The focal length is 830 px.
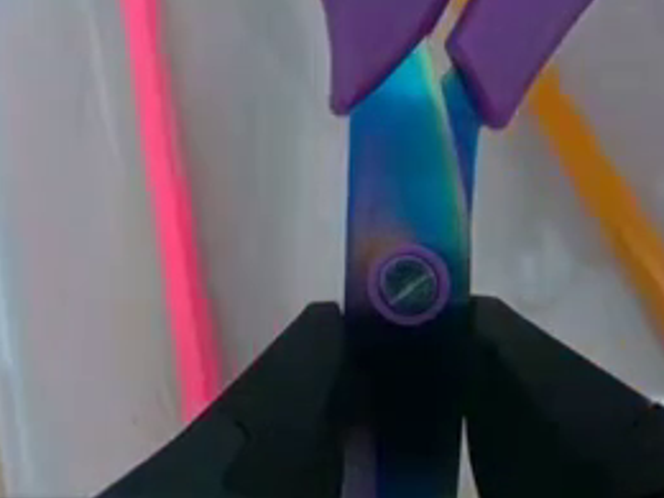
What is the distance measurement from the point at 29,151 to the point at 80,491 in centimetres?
6.8

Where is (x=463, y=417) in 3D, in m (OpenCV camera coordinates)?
(0.016, 0.020, 0.101)

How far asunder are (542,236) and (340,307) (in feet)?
0.186

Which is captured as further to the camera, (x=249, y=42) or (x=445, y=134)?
(x=249, y=42)

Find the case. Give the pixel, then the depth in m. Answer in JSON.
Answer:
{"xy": [8, 134], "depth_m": 0.170}

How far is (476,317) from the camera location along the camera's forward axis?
0.326ft

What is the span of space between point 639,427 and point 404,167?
3.9 cm

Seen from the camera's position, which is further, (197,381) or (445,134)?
(197,381)

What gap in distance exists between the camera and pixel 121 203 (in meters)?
0.163

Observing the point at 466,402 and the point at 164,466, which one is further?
the point at 466,402

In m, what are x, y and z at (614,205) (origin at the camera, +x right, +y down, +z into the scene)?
(0.049, -0.008, 0.142)

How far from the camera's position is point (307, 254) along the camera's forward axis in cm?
15.2

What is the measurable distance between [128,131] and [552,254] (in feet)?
0.282

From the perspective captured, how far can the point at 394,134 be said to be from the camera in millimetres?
97

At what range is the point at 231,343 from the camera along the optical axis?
151 mm

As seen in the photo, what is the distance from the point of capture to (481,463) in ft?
0.311

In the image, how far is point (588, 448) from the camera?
0.068 meters

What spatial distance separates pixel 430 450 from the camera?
102 mm
